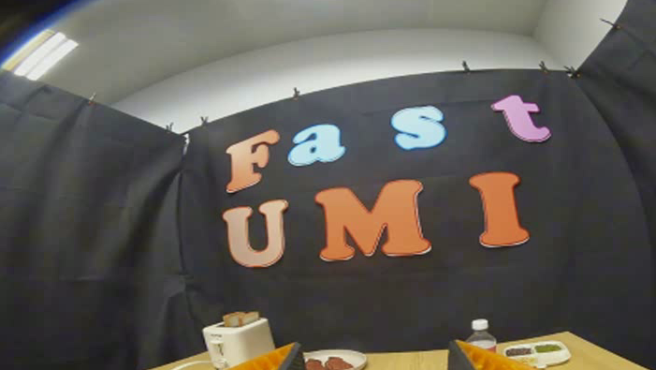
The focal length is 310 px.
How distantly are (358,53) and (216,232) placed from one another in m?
1.526

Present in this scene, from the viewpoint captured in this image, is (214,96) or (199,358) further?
(214,96)

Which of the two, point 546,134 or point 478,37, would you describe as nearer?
point 546,134

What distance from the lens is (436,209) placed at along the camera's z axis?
3.024ft

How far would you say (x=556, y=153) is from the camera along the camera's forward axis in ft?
2.796

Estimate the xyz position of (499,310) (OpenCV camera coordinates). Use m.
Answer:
(0.506, 0.410, 0.730)

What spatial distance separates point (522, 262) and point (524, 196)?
248 millimetres

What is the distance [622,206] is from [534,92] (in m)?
0.602

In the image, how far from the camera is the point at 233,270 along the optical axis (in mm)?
1091

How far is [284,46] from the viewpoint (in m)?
2.079

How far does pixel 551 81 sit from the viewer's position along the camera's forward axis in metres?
0.960

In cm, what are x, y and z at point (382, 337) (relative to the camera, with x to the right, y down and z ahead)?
(15.8, 52.9, 81.4)

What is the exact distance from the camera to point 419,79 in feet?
3.804

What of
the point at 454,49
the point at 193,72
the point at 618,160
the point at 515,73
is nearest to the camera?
the point at 618,160

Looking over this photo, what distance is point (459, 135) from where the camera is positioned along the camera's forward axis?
3.275ft

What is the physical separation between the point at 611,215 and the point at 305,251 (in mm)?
1076

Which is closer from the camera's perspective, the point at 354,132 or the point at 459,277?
the point at 459,277

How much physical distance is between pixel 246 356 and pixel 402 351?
474 mm

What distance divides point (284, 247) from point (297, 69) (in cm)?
141.8

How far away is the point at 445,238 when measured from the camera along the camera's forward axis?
0.875m

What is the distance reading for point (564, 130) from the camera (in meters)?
0.868

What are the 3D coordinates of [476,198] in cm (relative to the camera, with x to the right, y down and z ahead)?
(46.7, 3.3, 89.1)

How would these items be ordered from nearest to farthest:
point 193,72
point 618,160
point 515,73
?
point 618,160, point 515,73, point 193,72
